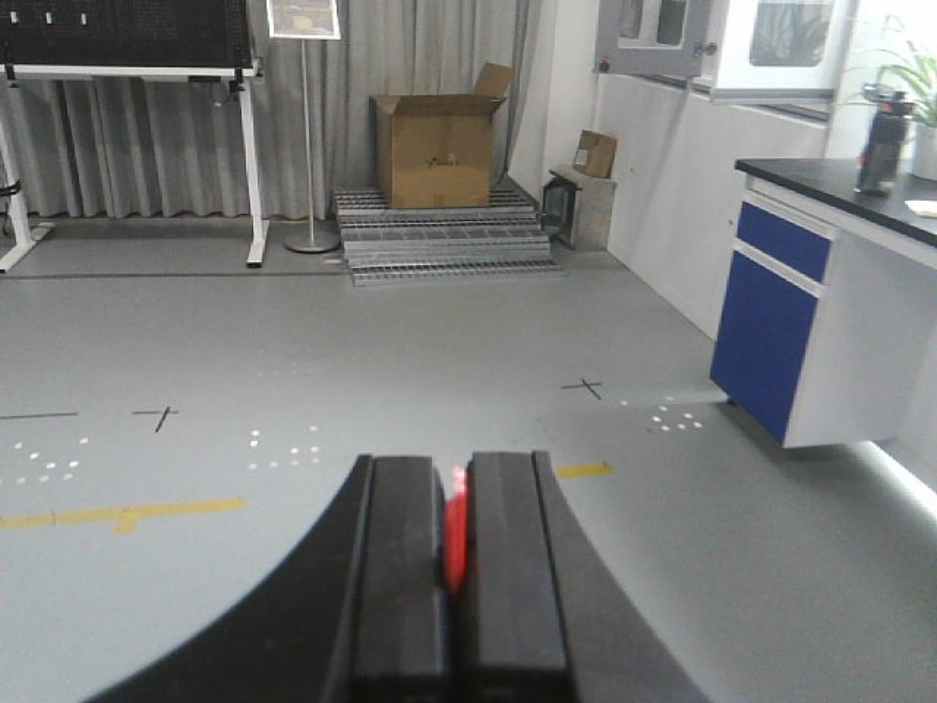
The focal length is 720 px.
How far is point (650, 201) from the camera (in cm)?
316.5
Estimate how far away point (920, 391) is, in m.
1.845
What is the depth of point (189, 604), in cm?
142.8
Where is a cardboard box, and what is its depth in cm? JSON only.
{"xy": [593, 160], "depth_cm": 349.8}
